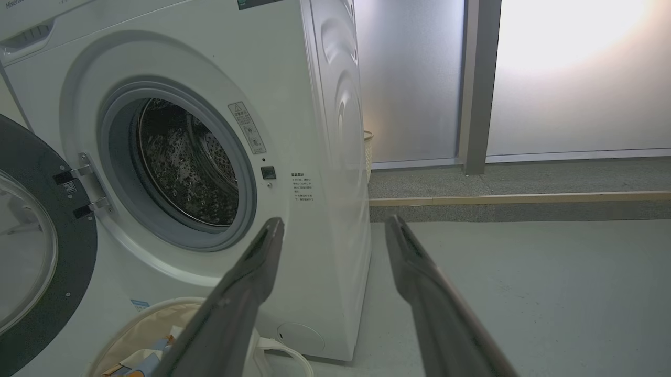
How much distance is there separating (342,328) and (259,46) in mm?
508

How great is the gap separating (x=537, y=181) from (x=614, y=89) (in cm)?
53.8

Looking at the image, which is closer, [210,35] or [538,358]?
[210,35]

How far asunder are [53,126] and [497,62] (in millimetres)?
1460

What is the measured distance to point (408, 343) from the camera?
61.4 cm

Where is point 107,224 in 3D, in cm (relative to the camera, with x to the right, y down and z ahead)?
(-49.4, 8.6, 55.4)

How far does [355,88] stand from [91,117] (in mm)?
533

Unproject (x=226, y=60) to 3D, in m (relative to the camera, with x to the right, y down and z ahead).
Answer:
(-0.143, -0.169, 0.346)

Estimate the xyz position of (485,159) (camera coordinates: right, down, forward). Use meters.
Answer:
(0.748, -0.130, 1.255)

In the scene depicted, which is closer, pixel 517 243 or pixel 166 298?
pixel 166 298

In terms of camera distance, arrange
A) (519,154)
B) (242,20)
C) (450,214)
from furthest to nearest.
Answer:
(519,154)
(450,214)
(242,20)

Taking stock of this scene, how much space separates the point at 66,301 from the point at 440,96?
141.9 centimetres

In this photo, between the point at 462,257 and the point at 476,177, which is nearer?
the point at 462,257

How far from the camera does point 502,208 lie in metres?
1.004

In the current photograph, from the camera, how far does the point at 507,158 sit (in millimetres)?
1233

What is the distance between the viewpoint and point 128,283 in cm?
62.8

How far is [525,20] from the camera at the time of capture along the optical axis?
101.9cm

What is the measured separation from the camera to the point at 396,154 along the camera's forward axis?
4.521 ft

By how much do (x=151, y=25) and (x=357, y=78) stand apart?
436 millimetres

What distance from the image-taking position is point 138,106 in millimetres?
481

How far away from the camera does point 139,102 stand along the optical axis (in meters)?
0.469

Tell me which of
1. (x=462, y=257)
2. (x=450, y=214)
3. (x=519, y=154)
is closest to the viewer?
(x=462, y=257)

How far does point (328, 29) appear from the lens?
1.356ft
